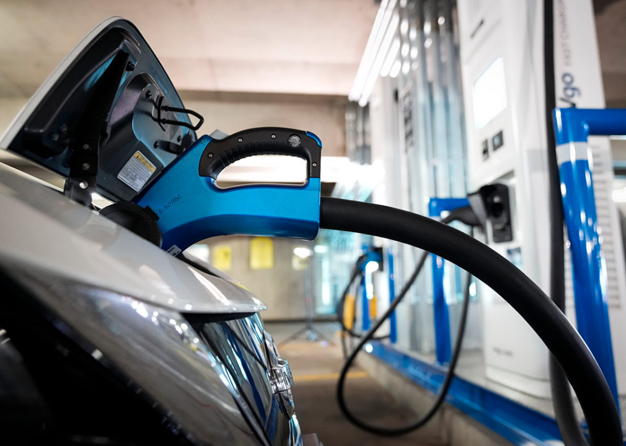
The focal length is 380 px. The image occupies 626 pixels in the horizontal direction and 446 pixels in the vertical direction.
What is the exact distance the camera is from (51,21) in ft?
12.5

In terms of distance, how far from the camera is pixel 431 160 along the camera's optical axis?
2.81 metres

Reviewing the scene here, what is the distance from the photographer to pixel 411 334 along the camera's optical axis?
8.86 feet

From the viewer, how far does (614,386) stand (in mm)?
867

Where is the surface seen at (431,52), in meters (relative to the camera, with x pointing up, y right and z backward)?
(1.34, 0.92, -2.95)

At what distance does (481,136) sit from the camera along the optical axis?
5.14 feet

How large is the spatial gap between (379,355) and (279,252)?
26.8 feet

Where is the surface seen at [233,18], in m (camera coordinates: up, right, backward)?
(2.05, -0.79, -3.77)

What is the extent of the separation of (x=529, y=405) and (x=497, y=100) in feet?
3.51

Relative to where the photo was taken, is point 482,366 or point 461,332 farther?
point 482,366

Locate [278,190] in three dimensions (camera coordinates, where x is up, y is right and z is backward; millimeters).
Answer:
(38, -40, -436)

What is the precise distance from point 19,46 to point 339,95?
3.77 metres

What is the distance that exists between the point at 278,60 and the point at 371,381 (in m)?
3.65

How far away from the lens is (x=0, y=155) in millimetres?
5031

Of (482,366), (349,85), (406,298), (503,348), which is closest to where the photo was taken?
(503,348)

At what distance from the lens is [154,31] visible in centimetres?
394

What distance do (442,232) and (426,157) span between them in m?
2.54

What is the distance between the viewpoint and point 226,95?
5.29 m

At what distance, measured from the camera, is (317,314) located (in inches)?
415

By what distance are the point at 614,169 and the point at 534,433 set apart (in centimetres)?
200

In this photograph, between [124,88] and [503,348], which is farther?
[503,348]

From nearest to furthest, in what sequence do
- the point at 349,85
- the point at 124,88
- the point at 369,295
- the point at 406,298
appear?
the point at 124,88
the point at 406,298
the point at 369,295
the point at 349,85

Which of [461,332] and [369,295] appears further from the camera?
[369,295]
